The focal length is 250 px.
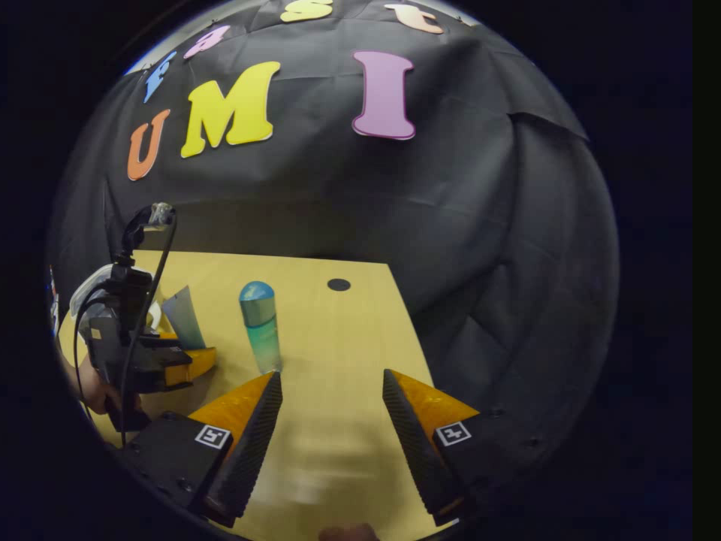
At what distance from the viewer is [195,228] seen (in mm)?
675

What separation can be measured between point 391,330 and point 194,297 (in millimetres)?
439

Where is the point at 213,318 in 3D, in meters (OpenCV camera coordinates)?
(-0.282, 0.102, 0.409)

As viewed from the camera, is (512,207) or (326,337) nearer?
(326,337)

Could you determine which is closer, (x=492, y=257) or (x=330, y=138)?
(x=330, y=138)

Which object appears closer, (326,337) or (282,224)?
(326,337)

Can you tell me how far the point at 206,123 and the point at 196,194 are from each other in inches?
10.99

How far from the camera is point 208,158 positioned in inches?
22.91

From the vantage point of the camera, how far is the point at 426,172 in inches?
26.38

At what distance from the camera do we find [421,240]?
0.767 meters

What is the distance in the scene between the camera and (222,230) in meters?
0.682

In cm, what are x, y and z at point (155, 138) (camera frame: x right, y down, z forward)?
(-66.5, -55.4, 49.9)

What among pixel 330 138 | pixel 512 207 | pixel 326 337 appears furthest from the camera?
pixel 512 207

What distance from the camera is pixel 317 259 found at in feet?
2.406

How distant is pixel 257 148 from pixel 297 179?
16.0 cm

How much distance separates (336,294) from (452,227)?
1.535ft

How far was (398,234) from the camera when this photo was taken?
74.4 cm

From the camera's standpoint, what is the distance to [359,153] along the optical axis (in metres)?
0.610

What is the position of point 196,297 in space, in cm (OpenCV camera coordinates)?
(-36.8, 6.1, 46.6)

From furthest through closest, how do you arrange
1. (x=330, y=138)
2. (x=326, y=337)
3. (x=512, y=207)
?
(x=512, y=207)
(x=330, y=138)
(x=326, y=337)

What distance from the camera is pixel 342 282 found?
2.038ft

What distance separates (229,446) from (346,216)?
2.243ft

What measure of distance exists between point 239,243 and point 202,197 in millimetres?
216
